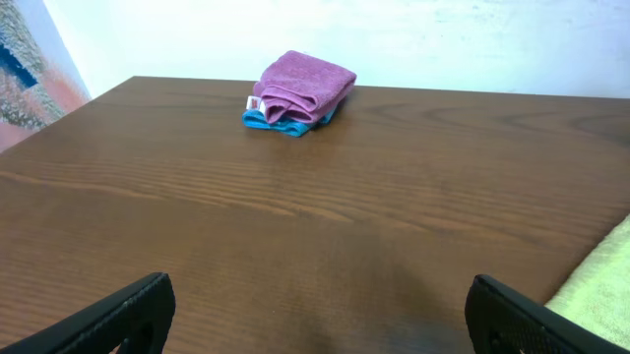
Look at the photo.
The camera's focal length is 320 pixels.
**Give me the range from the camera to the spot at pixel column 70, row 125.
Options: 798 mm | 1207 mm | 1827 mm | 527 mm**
527 mm

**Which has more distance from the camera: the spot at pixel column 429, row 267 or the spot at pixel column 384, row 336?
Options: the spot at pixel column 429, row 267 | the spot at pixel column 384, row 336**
the spot at pixel column 429, row 267

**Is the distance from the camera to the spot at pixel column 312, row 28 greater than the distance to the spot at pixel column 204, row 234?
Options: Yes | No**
Yes

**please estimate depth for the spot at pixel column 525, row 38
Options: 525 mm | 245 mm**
525 mm

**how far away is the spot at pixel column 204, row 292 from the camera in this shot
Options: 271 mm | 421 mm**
271 mm

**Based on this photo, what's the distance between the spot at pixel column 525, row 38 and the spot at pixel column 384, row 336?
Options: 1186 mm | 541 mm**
541 mm

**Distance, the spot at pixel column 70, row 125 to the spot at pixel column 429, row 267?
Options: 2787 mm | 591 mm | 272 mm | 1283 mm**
591 mm

